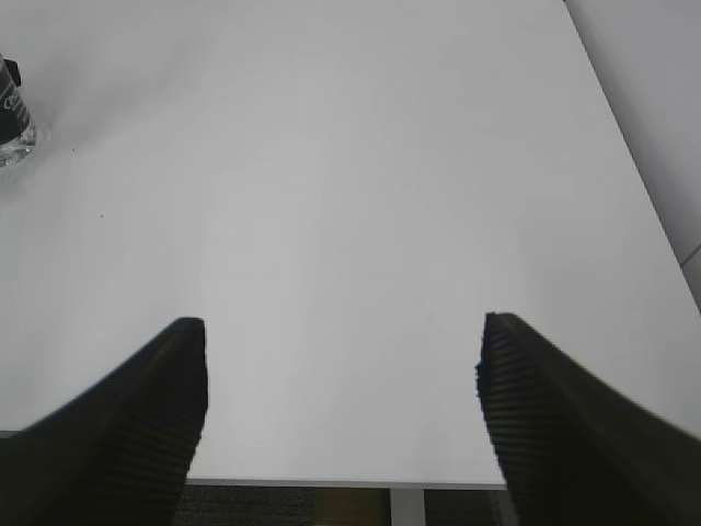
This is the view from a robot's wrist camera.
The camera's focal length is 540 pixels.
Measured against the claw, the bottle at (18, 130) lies left.
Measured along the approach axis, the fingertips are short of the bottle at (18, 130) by 33.5 cm.
